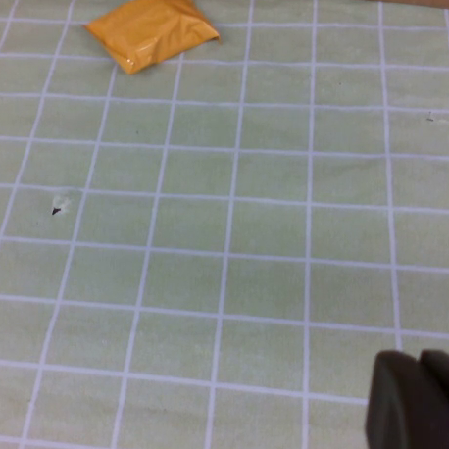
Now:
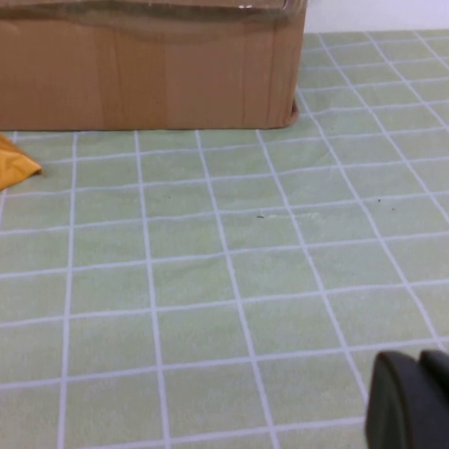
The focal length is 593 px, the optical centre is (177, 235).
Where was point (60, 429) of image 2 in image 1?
[221, 297]
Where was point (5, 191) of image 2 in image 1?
[182, 55]
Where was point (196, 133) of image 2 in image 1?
[379, 6]
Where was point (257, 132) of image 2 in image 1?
[446, 13]
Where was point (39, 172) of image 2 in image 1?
[216, 38]
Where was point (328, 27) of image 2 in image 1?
out of view
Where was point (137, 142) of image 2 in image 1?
[316, 11]
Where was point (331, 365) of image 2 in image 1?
out of view
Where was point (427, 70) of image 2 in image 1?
out of view
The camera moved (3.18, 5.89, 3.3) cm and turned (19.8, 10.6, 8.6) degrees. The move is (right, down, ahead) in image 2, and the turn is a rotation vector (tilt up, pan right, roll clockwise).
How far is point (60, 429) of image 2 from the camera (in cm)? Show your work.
Match in image 1: (221, 297)
Lens distortion: small
With the camera's turn undone = (221, 297) rotated by (-19.8, -10.6, -8.6) degrees = (135, 522)
Disparity in y = 522 − 429 = 93 px
Pixels from centre = 522 − 235 = 287 px
Depth = (focal length × move down − pixels from centre × move ahead) ÷ disparity = (593 × 5.89 − 287 × 3.3) ÷ 93 = (3492.77 − 947.1) ÷ 93 = 2545.67 ÷ 93 = 27.4 cm
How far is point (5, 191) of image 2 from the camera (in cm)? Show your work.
Match in image 1: (182, 55)
Lens distortion: small
With the camera's turn undone = (182, 55) rotated by (-19.8, -10.6, -8.6) degrees = (61, 273)
Disparity in y = 273 − 191 = 82 px
Pixels from centre = 273 − 235 = 38 px
Depth = (focal length × move down − pixels from centre × move ahead) ÷ disparity = (593 × 5.89 − 38 × 3.3) ÷ 82 = (3492.77 − 125.4) ÷ 82 = 3367.37 ÷ 82 = 41.1 cm
